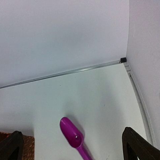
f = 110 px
Q1. How far is the scoop at (x=72, y=136) displaced sideways from the gripper fingers?
A1. 0.4 in to the right

Q2. Ignoring left-right and up-down, how far ahead of the fingers along the tool axis is the scoop at (x=72, y=136)?
a) 7.1 in
b) 13.1 in
A2. a)

